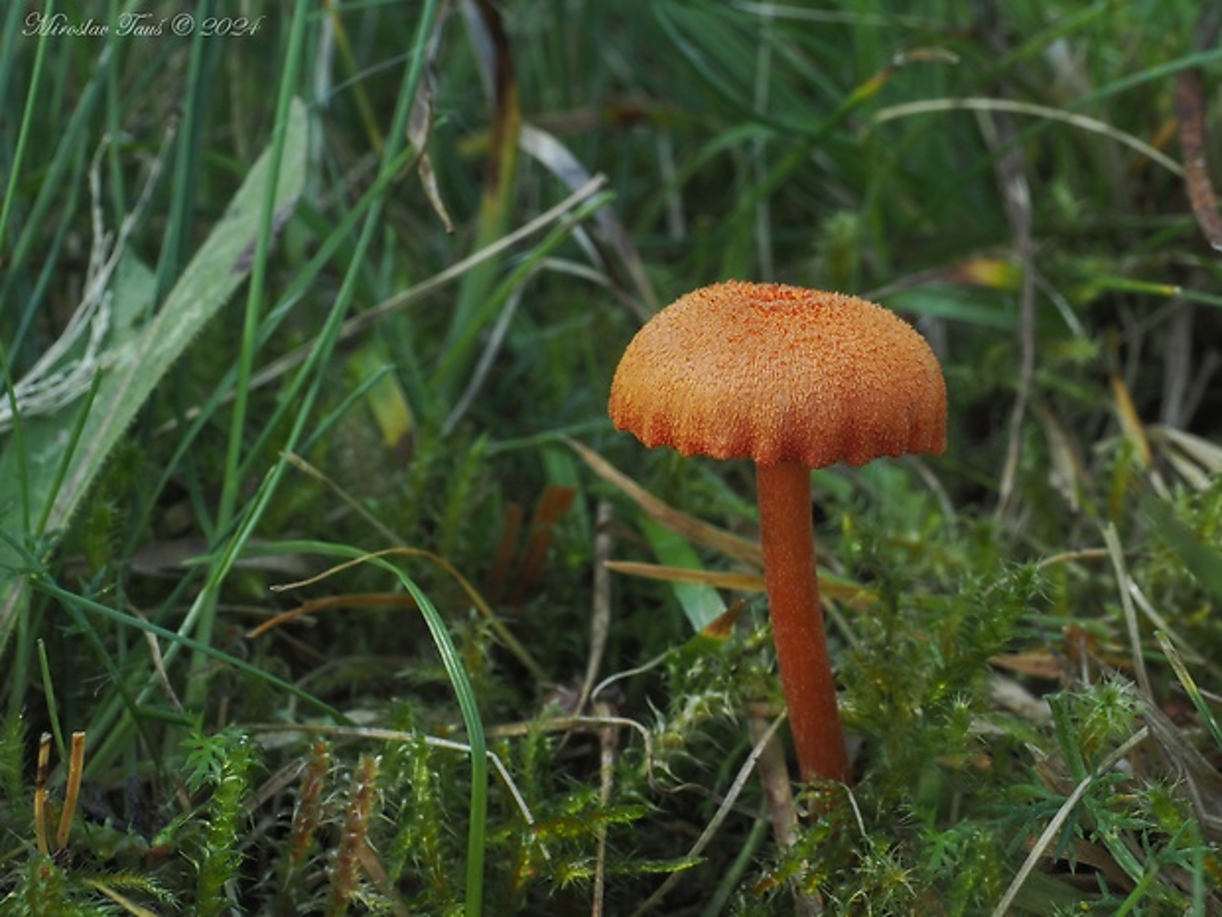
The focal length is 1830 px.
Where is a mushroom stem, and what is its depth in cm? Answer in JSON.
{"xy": [801, 620], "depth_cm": 15.0}
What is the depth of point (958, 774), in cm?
15.5
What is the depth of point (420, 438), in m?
0.191
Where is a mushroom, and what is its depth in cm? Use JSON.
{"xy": [787, 426], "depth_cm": 13.2}
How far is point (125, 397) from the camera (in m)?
0.170
